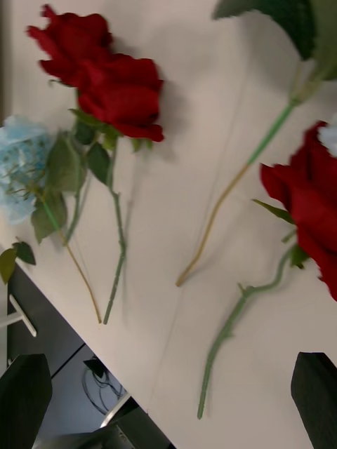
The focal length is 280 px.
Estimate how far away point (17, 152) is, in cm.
36.7
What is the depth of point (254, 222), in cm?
22.4
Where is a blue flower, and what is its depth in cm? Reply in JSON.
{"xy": [24, 151], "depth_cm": 36.7}
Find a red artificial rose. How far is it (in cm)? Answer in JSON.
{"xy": [68, 39], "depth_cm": 25.5}
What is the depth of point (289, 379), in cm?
22.7
